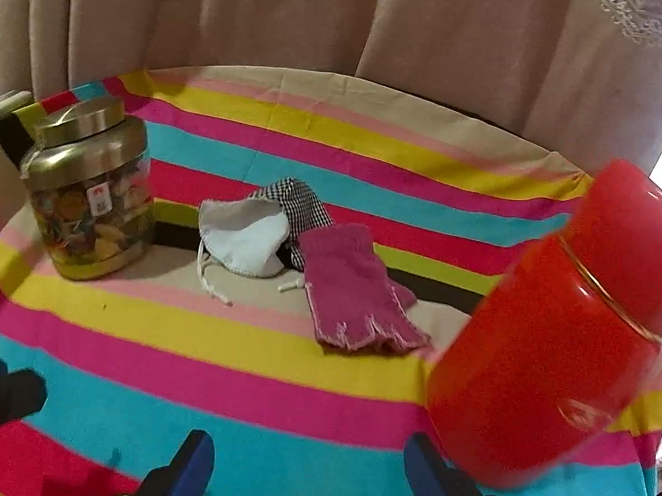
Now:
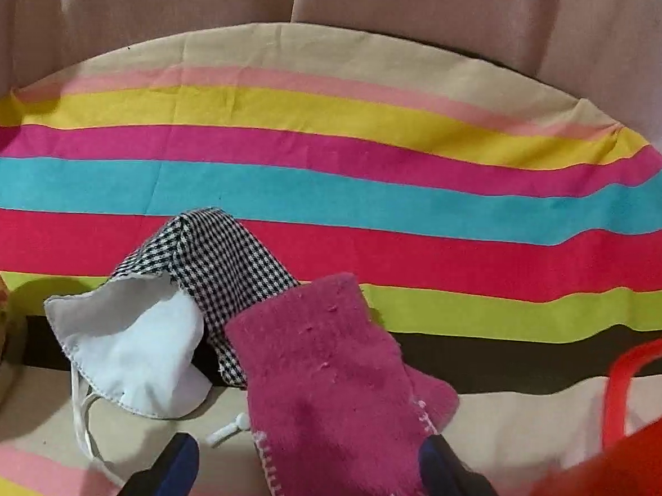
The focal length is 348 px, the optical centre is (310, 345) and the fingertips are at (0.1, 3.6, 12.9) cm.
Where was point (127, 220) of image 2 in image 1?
[230, 181]
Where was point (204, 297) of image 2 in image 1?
[292, 218]
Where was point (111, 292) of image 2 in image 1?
[243, 205]
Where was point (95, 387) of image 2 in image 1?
[214, 255]
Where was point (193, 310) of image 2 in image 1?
[286, 222]
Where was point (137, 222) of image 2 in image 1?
[237, 184]
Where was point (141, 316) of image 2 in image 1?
[254, 222]
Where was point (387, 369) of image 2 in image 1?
[378, 274]
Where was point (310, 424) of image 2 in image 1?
[335, 286]
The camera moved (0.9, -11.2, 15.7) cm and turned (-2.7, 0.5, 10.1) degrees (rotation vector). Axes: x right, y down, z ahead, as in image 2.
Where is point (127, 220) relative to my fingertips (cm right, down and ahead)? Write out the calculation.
Same point in image 1: (230, 181)
Lens distortion: too large to triangulate
Depth ≈ 26.3 cm
Right of the camera ≈ -16.2 cm
Down from the camera ≈ -11.1 cm
Offset = (right, down, depth) - fingertips = (-16.2, -11.1, 26.3) - (0.1, 3.6, 12.9) = (-16.3, -14.7, 13.4) cm
If I closed now, would that point be between the fingertips? no
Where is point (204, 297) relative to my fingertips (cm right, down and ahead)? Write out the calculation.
Same point in image 1: (292, 218)
Lens distortion: too large to triangulate
Depth ≈ 16.4 cm
Right of the camera ≈ -5.2 cm
Down from the camera ≈ -2.4 cm
Offset = (right, down, depth) - fingertips = (-5.2, -2.4, 16.4) - (0.1, 3.6, 12.9) = (-5.3, -6.0, 3.5) cm
If I closed now, would that point be between the fingertips? no
